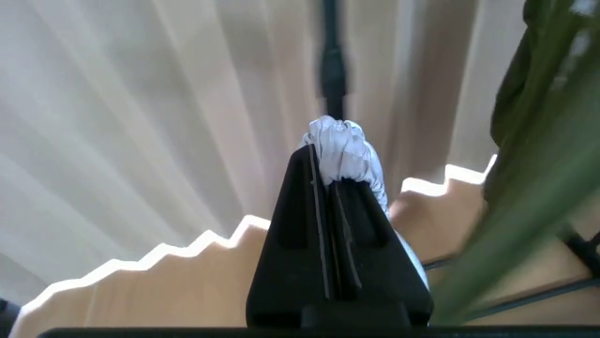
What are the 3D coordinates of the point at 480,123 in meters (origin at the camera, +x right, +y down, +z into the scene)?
(0.529, -0.139, 0.867)

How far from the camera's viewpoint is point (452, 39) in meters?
0.647

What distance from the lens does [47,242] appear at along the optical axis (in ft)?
2.697

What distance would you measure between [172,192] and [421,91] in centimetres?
67.0

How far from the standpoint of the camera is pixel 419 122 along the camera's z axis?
0.798 metres

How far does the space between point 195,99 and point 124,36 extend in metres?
0.163

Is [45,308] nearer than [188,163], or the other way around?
[188,163]

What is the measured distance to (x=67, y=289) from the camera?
102.5 centimetres

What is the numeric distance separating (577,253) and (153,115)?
115.0cm

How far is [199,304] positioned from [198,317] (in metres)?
0.038

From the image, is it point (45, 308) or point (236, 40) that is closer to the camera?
point (236, 40)

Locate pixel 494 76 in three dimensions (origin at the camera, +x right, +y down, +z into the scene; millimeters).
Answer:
(496, -240, 753)

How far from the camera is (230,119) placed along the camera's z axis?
2.185 feet

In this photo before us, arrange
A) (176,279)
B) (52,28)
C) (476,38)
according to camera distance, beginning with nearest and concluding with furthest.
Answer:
(52,28) → (476,38) → (176,279)

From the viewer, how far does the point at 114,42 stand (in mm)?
501

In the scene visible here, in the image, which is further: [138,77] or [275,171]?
[275,171]

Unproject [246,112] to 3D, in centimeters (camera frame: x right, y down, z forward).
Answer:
(-11.3, -13.0, 66.2)

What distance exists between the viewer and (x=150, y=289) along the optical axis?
984mm

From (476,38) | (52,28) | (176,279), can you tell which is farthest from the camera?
(176,279)

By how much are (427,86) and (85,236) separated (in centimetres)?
98.7

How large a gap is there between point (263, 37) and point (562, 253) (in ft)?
3.300

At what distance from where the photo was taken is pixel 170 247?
37.80 inches

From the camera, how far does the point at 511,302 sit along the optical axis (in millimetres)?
801
